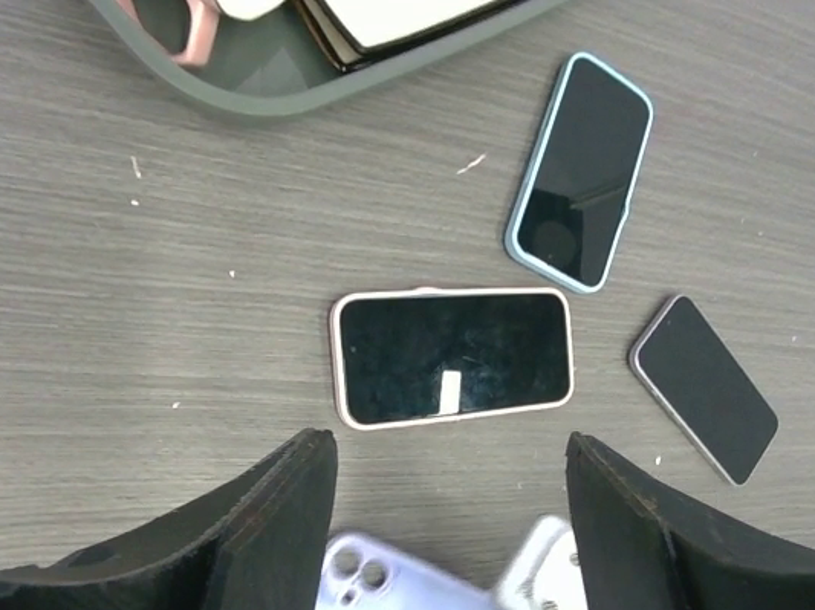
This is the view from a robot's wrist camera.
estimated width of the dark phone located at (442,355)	7 centimeters.
